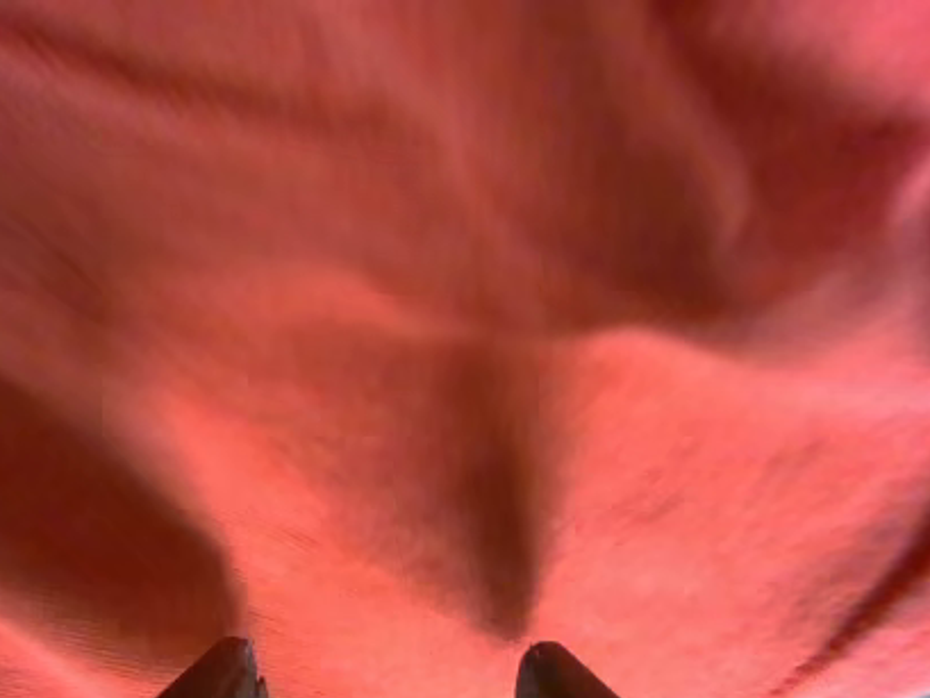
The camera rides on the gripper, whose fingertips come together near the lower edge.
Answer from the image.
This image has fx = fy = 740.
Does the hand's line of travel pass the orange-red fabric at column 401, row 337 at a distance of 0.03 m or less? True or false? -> false
